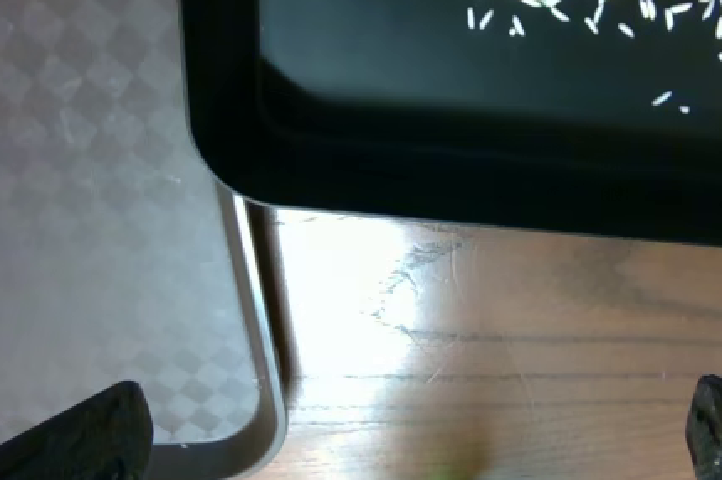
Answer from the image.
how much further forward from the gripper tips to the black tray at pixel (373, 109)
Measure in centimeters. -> It's 11.9 cm.
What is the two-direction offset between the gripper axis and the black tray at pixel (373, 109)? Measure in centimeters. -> It's 1.3 cm to the left and 2.9 cm up in the gripper's frame.
